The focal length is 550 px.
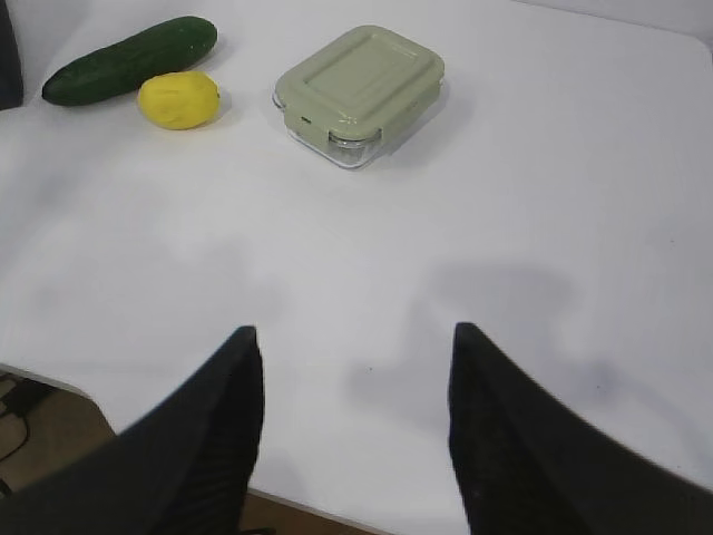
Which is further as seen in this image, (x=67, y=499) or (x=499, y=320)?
(x=499, y=320)

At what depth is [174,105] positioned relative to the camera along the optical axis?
46.9 cm

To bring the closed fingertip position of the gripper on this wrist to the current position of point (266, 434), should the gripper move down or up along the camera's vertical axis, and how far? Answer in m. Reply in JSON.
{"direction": "down", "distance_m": 0.090}

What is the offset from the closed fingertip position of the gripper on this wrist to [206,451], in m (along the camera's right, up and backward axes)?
(-0.020, -0.003, 0.045)

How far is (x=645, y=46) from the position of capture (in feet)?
1.983

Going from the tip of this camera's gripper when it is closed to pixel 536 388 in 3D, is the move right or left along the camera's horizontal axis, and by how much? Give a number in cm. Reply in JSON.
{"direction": "right", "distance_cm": 3.0}

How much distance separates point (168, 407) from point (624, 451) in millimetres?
66

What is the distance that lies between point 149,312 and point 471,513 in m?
0.331

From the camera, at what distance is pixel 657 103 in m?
0.548

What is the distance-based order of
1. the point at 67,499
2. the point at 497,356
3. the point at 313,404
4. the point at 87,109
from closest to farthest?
the point at 67,499, the point at 497,356, the point at 313,404, the point at 87,109

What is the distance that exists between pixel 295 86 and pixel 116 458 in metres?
0.409

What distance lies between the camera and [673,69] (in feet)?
1.909

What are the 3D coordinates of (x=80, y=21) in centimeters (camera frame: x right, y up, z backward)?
(-29.9, 24.3, -59.2)

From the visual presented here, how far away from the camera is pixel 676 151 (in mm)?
507

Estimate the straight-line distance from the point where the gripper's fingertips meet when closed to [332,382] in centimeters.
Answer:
24.8

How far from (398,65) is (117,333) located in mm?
310

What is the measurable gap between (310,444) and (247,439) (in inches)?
9.86

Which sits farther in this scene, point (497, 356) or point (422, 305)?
point (422, 305)

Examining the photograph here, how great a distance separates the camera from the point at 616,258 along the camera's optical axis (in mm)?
431

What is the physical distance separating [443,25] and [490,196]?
10.00 inches

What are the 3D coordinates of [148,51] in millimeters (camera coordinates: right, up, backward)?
(-193, 180, -506)

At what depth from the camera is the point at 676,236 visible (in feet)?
1.465

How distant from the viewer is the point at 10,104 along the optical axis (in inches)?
19.64

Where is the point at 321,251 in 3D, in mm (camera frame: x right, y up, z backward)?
(-29, -3, -423)

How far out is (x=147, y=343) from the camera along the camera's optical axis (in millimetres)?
372

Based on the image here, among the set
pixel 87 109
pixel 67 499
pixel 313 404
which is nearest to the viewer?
pixel 67 499
